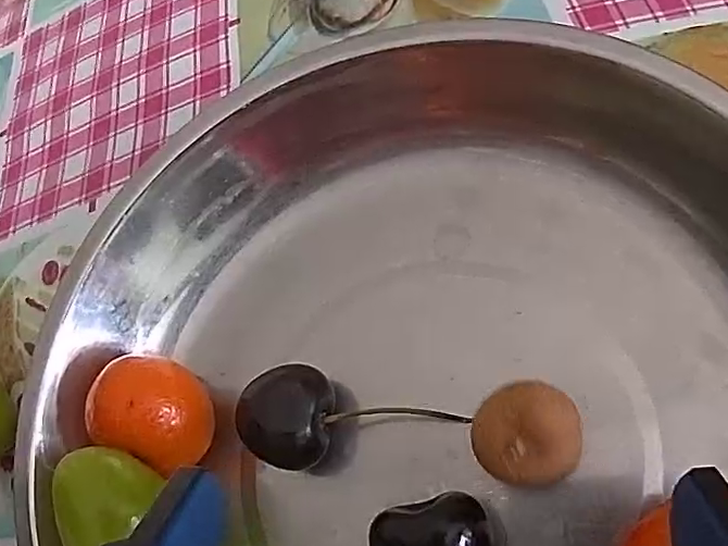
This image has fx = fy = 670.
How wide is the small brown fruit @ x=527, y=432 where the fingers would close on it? 2.6 centimetres
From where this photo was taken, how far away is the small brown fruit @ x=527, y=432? 14.9 centimetres
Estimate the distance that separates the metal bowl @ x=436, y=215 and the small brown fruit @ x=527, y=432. 7.5 centimetres
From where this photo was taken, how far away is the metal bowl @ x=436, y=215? 19.6 centimetres
